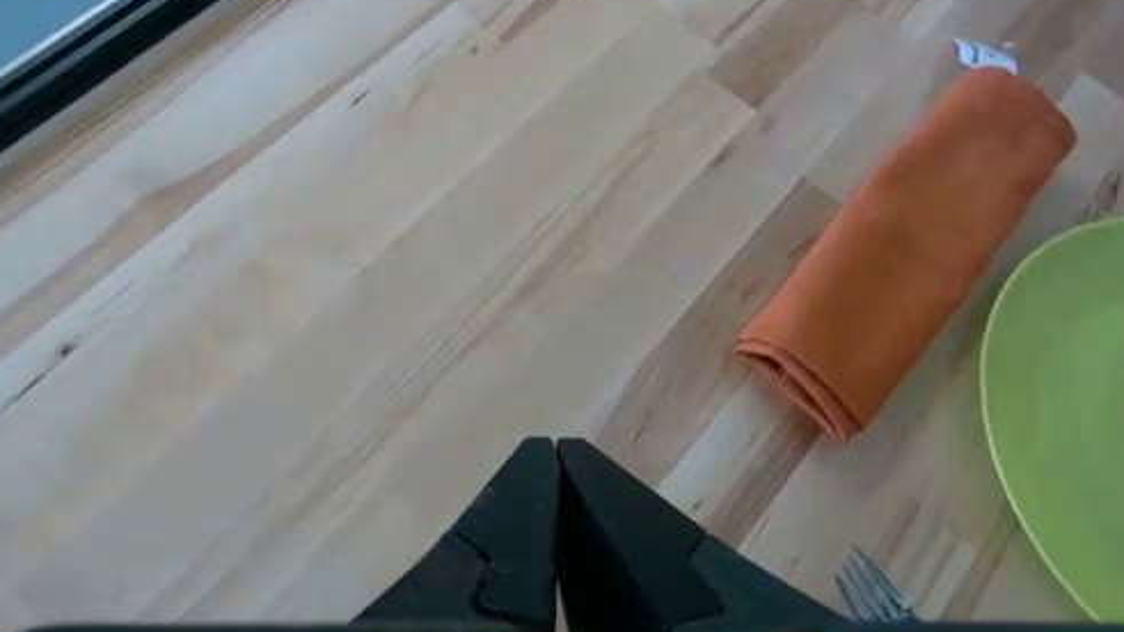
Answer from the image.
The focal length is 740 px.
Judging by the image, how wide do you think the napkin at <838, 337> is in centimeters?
around 7.7 cm

